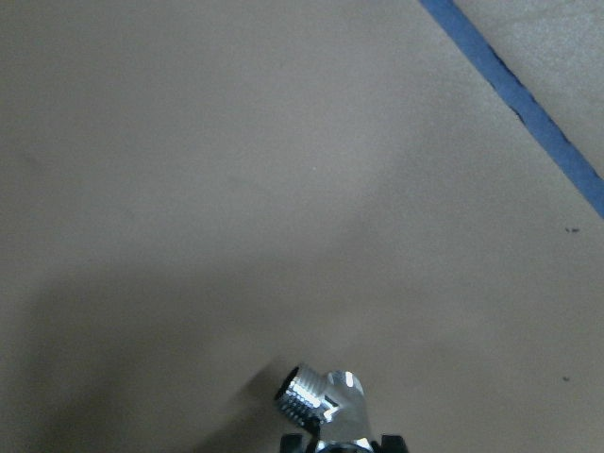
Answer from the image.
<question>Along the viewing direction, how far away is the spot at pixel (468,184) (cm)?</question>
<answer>approx. 18.2 cm</answer>
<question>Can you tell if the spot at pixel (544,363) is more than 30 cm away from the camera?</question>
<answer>no</answer>
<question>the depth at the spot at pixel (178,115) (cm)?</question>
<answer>approx. 18.3 cm</answer>
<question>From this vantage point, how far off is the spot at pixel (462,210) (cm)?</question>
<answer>approx. 18.3 cm</answer>
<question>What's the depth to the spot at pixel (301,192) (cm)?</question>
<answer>approx. 18.4 cm</answer>
